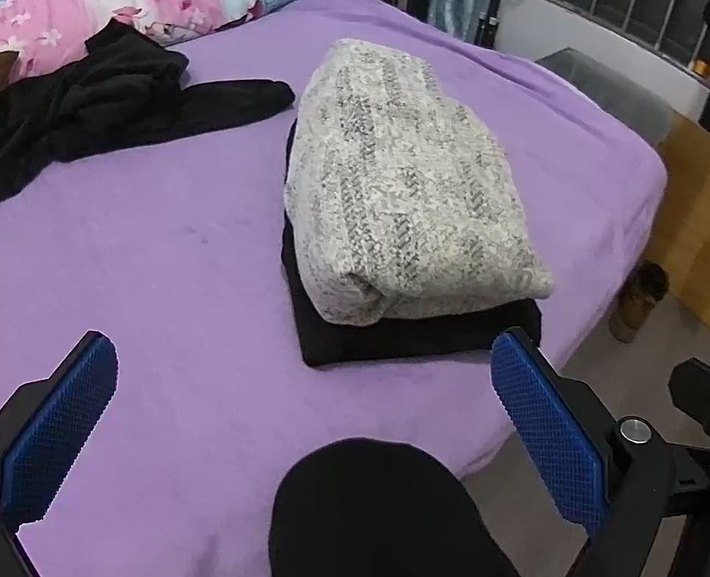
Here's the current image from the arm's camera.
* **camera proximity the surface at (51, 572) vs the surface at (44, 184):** the surface at (51, 572)
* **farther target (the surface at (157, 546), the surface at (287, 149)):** the surface at (287, 149)
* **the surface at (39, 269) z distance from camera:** 445 mm
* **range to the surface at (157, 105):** 654 mm
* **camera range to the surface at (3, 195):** 517 mm
